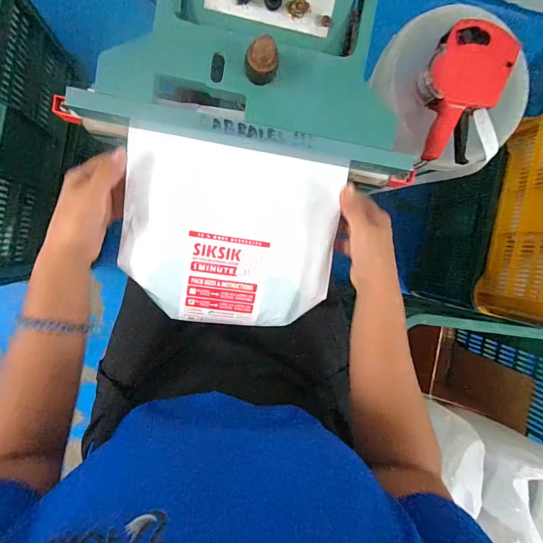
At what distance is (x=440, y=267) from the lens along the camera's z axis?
40.35 inches

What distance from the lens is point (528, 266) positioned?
30.94 inches

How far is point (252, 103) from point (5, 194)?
460mm

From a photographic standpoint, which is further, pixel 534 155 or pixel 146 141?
pixel 534 155

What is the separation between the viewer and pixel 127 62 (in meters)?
0.32

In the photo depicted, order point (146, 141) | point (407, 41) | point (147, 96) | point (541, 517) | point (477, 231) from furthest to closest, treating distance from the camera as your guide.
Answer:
point (477, 231)
point (541, 517)
point (407, 41)
point (146, 141)
point (147, 96)

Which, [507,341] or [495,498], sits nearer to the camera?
[495,498]

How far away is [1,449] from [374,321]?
1.221ft

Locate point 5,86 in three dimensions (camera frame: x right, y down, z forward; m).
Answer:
(-0.396, -0.275, 0.476)

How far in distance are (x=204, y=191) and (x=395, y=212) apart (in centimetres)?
90.3

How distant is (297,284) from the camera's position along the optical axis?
0.42 metres

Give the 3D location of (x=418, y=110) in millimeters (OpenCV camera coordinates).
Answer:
(251, -276, 588)

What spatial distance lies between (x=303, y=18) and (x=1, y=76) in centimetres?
43.7

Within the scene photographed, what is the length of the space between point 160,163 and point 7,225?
0.37 meters

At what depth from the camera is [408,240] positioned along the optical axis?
112.2 cm

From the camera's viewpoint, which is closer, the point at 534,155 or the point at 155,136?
the point at 155,136

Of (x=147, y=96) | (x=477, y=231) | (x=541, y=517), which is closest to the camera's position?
(x=147, y=96)

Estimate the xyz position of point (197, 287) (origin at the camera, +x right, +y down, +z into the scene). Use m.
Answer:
(-0.088, 0.019, 0.394)

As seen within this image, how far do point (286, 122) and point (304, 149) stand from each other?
0.03 meters

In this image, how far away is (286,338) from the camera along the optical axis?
43.9cm

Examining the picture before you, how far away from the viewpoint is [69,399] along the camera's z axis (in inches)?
13.15

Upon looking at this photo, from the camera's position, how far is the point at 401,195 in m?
1.11

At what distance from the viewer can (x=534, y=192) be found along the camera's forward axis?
30.95 inches
